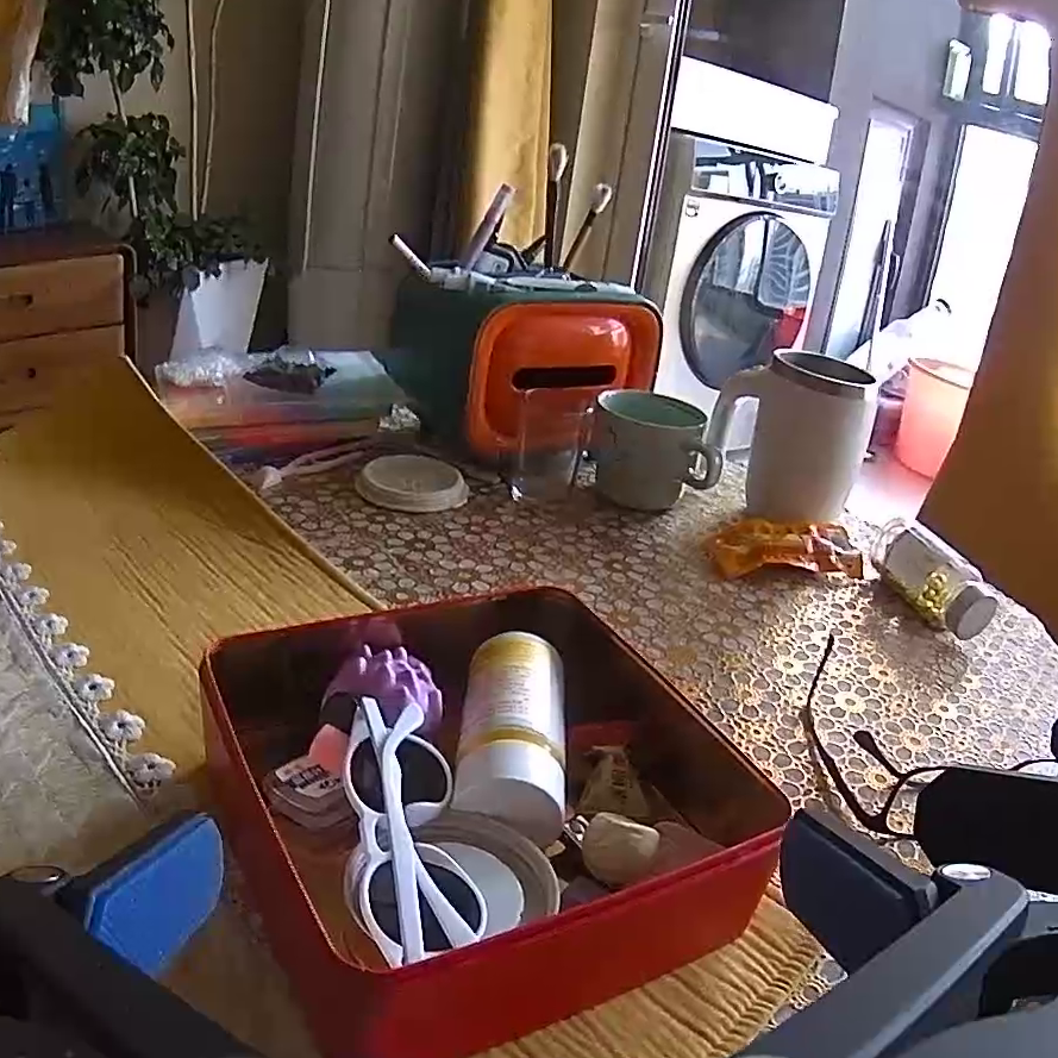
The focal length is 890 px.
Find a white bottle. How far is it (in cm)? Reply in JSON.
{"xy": [512, 722], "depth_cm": 35.2}
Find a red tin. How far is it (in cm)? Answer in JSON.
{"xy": [512, 984], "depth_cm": 25.9}
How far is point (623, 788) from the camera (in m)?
0.37
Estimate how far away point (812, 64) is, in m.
1.96
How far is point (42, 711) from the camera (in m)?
0.39
